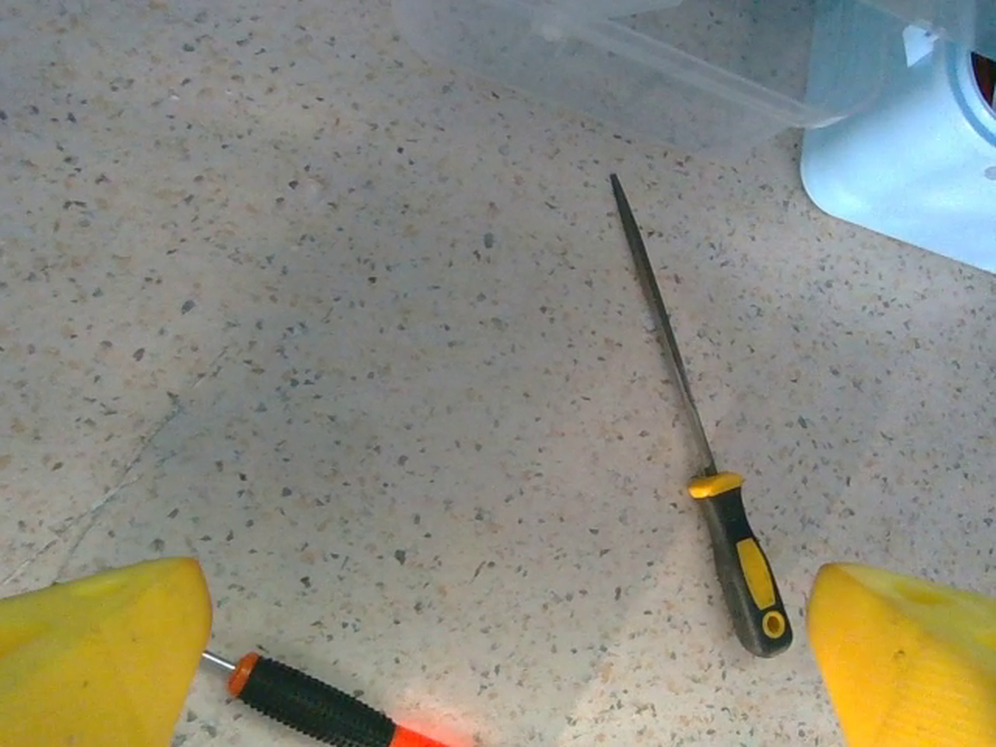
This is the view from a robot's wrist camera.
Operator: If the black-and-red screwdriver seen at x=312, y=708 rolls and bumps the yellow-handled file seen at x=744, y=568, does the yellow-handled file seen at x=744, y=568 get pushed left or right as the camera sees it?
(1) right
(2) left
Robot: (1)
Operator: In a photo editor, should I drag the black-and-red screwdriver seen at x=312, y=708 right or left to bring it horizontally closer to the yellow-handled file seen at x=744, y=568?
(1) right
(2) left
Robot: (1)
